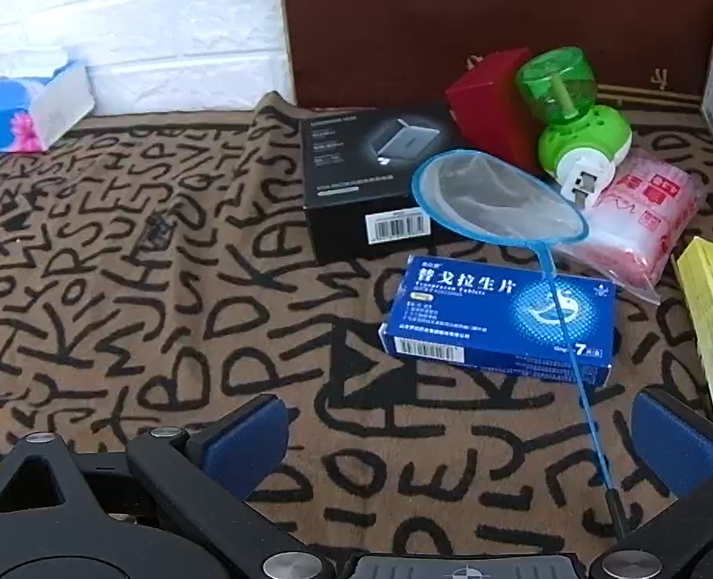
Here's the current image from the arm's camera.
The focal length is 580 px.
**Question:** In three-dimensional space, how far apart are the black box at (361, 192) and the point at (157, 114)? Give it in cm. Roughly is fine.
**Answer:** About 32 cm

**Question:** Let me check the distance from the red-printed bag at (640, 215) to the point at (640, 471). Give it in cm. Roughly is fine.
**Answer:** About 15 cm

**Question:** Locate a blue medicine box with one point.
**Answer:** (500, 312)

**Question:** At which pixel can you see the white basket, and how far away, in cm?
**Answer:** I can't answer that: there isn't a white basket in the photo.

